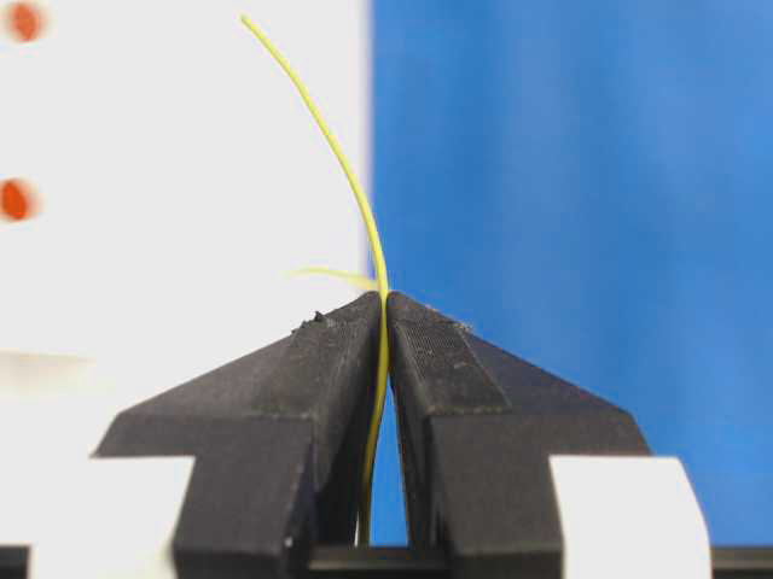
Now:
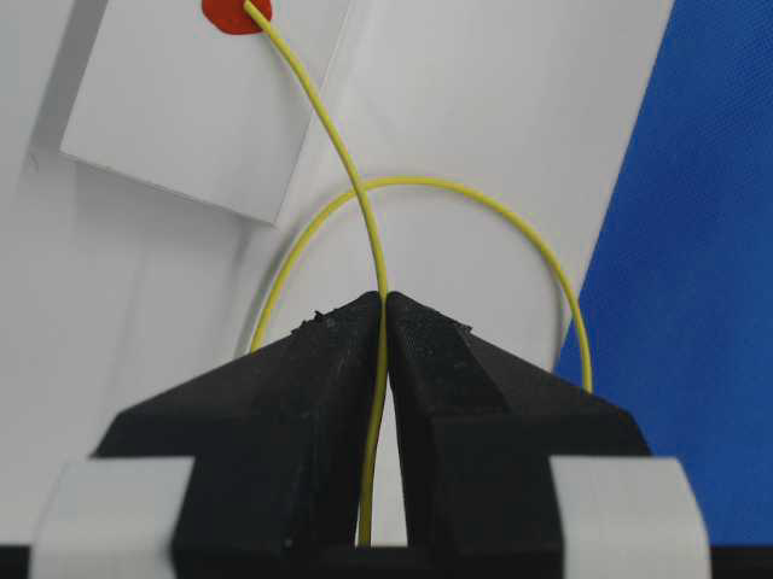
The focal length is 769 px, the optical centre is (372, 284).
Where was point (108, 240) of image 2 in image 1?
out of view
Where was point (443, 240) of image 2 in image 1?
[224, 329]
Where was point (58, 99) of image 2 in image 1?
out of view
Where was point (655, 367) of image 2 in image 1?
hidden
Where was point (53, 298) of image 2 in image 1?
out of view
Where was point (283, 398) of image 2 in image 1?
on the gripper
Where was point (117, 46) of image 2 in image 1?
out of view
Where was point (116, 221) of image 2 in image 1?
out of view
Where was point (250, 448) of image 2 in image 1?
on the gripper
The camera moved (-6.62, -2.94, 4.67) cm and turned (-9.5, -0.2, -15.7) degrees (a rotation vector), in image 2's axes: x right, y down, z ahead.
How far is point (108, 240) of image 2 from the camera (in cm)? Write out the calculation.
Match in image 1: out of view, so can't triangulate
Depth ~ 19.8 cm
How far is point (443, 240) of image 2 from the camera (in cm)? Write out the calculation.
Match in image 1: (224, 329)
Lens distortion: small
Without the rotation = (224, 329) rotated by (9.5, 0.2, 15.7) degrees = (236, 161)
Disparity in x = 236 - 443 = -207 px
Pixels from centre = 236 - 372 = -136 px
Depth = (focal length * move right - pixels from centre * move ahead) / disparity = (769 * (-6.62) - (-136) * 4.67) / (-207) = (-5090.78 - (-635.12)) / (-207) = -4455.66 / (-207) = 21.5 cm
